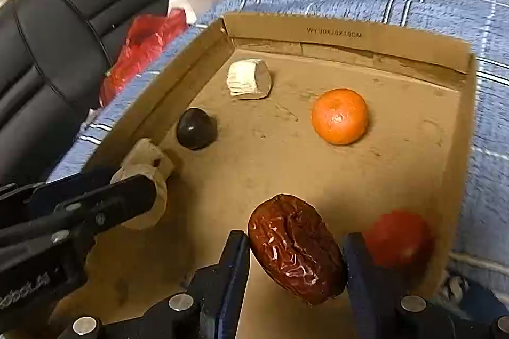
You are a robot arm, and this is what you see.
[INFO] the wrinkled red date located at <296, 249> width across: 27 mm
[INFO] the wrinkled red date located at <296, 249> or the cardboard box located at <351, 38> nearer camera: the wrinkled red date
